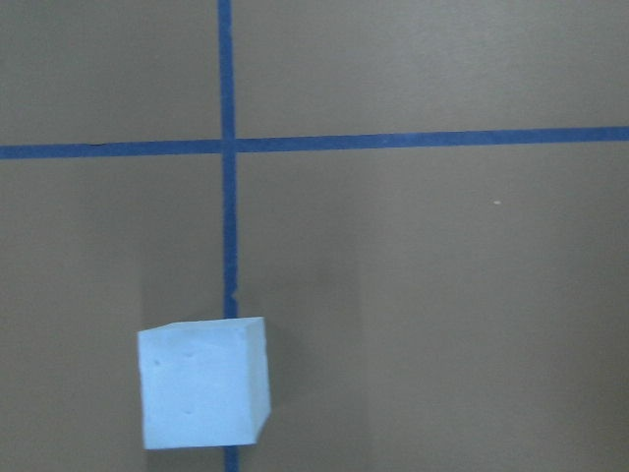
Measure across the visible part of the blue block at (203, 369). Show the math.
Real size ≈ 6.3 cm
Edge pixels: (201, 321), (208, 445)
Apparent size = √((208 − 201)² + (445 − 321)²) = 124 px
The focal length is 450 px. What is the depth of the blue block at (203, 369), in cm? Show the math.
Distance from the camera = focal length × real size / apparent size = 450 × 6.3 / 124 = 22.9 cm
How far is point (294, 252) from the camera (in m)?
0.305
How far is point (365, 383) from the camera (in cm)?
29.4
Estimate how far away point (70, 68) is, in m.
0.325
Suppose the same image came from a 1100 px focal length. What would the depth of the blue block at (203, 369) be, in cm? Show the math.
Distance from the camera = focal length × real size / apparent size = 1100 × 6.3 / 124 = 55.9 cm
